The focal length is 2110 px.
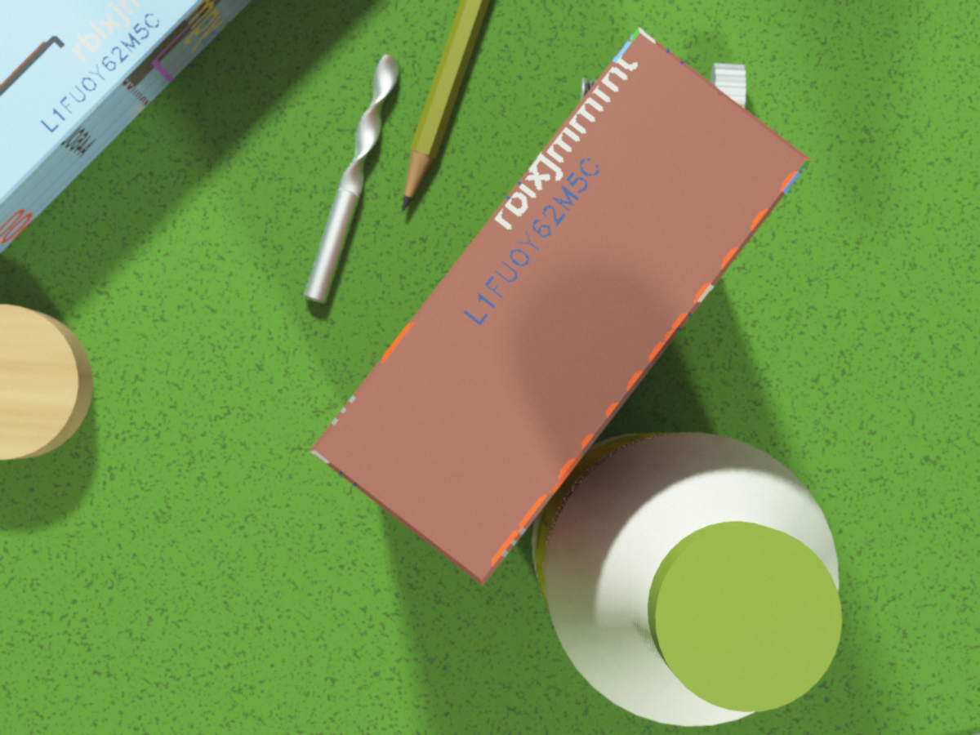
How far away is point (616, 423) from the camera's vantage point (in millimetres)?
571

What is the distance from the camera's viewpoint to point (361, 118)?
1.880 ft

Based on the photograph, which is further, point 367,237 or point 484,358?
point 367,237

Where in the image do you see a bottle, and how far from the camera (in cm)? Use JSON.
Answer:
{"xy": [689, 576], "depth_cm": 33.9}

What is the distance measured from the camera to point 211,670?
0.568 metres

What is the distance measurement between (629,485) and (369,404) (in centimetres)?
5.9

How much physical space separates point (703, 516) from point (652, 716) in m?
0.067

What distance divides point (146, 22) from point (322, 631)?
0.168m

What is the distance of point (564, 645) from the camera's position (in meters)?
0.430

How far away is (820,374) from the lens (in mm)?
571

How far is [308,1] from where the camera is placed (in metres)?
0.574

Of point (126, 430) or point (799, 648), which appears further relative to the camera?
point (126, 430)

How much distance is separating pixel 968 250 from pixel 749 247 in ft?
0.196

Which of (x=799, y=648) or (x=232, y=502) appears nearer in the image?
(x=799, y=648)

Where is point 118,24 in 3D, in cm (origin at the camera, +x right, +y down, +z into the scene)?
(-9.4, -8.7, 53.3)

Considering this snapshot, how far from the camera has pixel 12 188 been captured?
20.95 inches

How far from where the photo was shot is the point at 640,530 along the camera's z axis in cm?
39.7

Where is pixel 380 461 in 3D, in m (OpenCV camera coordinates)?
(-0.020, 0.017, 0.388)
